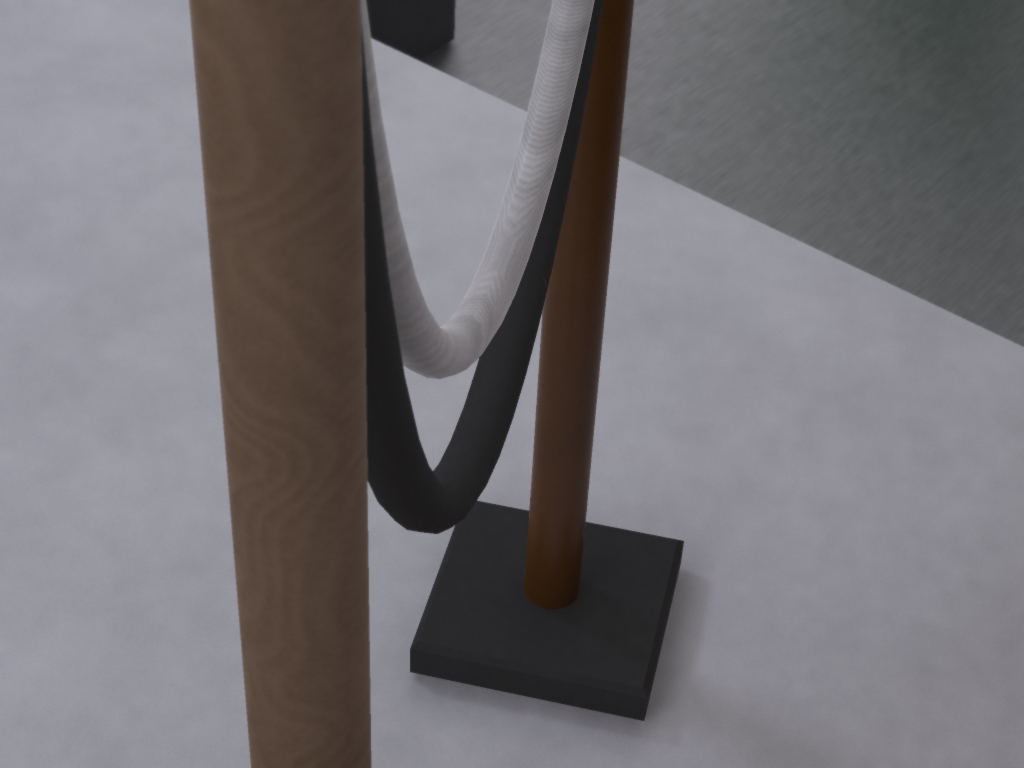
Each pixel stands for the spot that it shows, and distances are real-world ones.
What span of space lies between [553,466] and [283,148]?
35.3cm

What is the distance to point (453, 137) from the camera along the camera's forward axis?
830 millimetres

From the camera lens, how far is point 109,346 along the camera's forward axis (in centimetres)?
71.5

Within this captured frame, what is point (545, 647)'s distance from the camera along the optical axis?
0.59 m

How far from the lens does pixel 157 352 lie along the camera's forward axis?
2.341 feet

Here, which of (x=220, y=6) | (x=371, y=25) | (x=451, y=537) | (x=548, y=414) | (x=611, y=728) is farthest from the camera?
(x=371, y=25)

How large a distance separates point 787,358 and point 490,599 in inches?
7.16

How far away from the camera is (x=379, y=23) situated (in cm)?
225.0

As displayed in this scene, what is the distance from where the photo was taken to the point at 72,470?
2.178ft

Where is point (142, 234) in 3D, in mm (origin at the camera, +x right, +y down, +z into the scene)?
(-149, -60, 768)

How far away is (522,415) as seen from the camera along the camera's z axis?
2.280 feet

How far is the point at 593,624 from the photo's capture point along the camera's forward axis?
0.60 meters

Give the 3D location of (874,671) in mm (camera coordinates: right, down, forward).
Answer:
(116, 92, 609)

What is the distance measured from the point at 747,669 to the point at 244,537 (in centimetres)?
37.0

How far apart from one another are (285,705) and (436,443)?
0.40m

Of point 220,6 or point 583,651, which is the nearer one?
point 220,6

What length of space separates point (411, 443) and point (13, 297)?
0.46 m

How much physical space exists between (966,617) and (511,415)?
0.27 m

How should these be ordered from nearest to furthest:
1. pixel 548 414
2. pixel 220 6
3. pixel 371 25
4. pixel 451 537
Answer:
pixel 220 6, pixel 548 414, pixel 451 537, pixel 371 25

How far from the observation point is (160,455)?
0.67 metres

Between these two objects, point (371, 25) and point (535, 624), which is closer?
point (535, 624)

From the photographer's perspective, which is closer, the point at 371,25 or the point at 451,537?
the point at 451,537

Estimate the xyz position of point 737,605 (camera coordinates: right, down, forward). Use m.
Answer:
(0.075, 0.073, 0.628)
